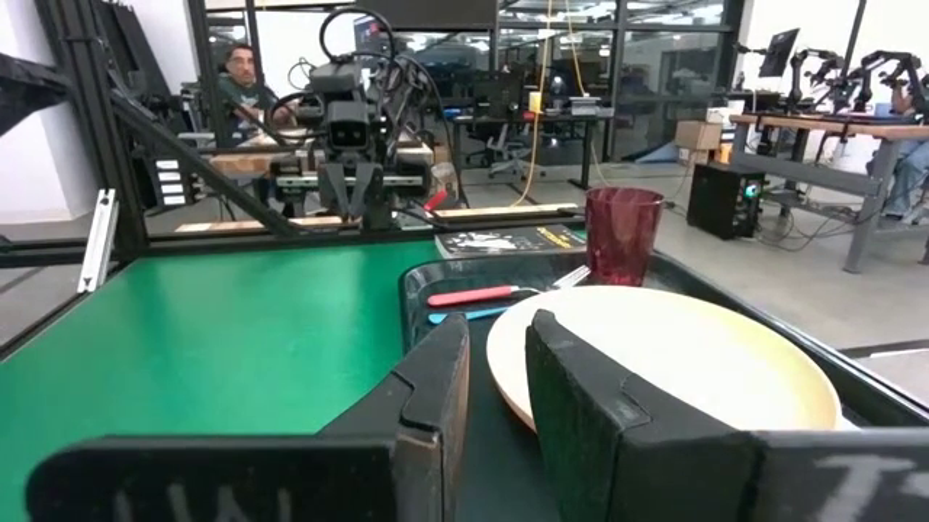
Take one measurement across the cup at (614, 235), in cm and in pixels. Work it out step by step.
Physical size ~ 7.3 cm
Edges: (586, 233), (653, 238)
Size in pixels = sqrt((653 - 586)**2 + (238 - 233)**2) = 67 px
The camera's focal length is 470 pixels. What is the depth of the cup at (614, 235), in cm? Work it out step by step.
Distance from the camera = focal length * physical size / size in pixels = 470 * 7.3 / 67 = 51.2 cm
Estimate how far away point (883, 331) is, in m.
2.280
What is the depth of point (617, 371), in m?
0.074
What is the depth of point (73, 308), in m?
0.547
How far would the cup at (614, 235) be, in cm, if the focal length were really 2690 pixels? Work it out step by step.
Distance from the camera = focal length * physical size / size in pixels = 2690 * 7.3 / 67 = 293.1 cm
